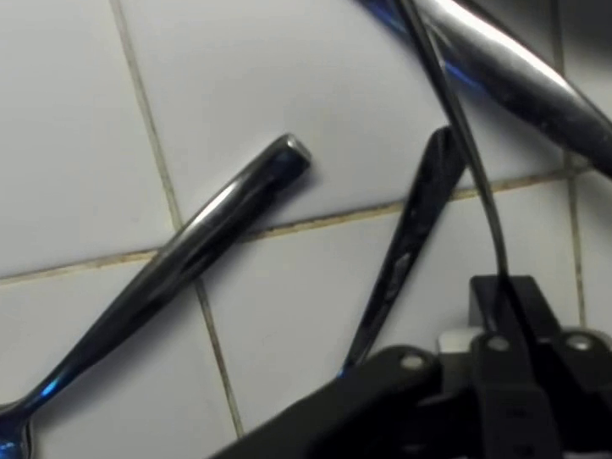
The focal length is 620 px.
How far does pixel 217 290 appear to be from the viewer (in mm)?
180

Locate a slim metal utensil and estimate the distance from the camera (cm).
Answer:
[434, 61], 15.5 cm

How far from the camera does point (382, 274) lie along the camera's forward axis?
0.175 meters

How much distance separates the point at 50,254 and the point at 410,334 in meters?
0.102

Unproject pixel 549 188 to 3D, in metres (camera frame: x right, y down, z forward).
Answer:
(0.070, -0.012, 0.171)

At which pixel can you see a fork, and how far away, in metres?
(610,146), 0.154 metres

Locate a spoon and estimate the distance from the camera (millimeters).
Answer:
[112, 326], 171 millimeters

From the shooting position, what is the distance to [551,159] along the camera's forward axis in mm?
169

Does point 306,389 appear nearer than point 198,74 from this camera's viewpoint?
No

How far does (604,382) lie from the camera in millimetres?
103

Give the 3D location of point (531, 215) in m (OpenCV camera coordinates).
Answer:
(0.065, -0.004, 0.173)

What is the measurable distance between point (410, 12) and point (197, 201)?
7.4cm

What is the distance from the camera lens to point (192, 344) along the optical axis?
0.603 feet

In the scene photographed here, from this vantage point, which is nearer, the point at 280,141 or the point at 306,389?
the point at 280,141

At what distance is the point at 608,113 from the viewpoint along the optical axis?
0.166m

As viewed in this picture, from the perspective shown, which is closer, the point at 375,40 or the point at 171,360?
the point at 375,40

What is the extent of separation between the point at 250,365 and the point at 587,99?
0.120 m

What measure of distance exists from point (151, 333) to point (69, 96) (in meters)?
0.067

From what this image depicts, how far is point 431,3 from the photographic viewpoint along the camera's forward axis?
0.507ft

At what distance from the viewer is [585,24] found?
6.30 inches
